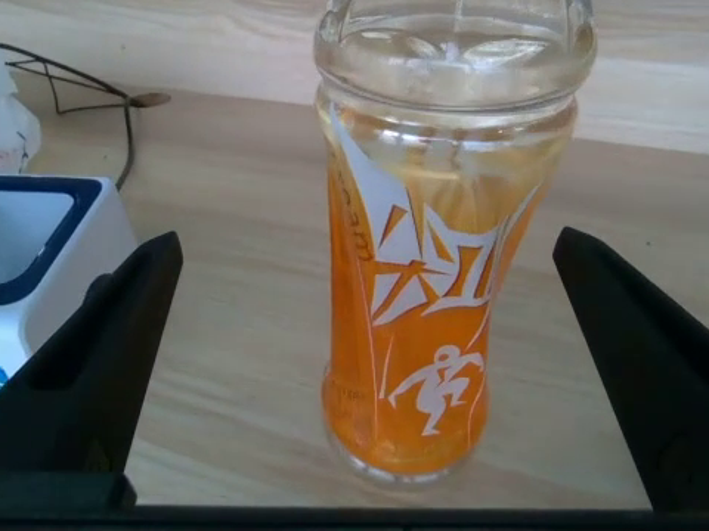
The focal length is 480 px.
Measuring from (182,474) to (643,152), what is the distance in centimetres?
44.5

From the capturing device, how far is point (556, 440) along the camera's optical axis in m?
0.224

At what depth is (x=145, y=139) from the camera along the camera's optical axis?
0.473m

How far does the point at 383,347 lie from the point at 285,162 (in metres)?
0.316

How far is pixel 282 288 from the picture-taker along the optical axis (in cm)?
30.0

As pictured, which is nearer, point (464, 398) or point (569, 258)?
point (569, 258)

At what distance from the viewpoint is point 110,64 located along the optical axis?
1.845 feet

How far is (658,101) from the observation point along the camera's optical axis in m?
0.408

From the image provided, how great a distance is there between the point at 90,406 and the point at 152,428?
16.5 centimetres

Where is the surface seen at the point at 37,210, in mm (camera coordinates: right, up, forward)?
(-166, 29, 245)

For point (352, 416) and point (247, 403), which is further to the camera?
point (247, 403)

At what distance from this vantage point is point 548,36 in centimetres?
9.7

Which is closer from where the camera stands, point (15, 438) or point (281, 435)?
point (15, 438)

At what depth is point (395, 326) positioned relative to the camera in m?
0.140

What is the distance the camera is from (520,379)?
25.0 cm

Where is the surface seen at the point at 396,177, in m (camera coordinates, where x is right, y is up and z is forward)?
(0.009, 0.019, 0.108)

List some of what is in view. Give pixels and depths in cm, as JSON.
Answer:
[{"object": "bottle", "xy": [449, 295], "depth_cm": 13.1}]

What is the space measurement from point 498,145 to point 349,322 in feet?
0.238
